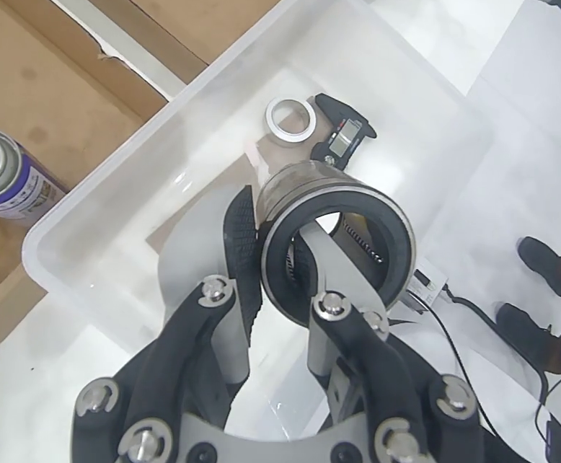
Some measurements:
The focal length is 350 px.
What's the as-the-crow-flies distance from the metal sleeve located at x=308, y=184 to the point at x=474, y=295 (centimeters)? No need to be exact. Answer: 124 centimeters
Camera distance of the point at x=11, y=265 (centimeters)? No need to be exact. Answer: 26 centimeters
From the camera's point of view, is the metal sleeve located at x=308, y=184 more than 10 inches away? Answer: No
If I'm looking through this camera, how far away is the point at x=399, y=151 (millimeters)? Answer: 360 millimeters
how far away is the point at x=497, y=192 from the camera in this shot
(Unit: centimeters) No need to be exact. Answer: 127 centimeters
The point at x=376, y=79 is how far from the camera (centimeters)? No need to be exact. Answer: 31 centimeters
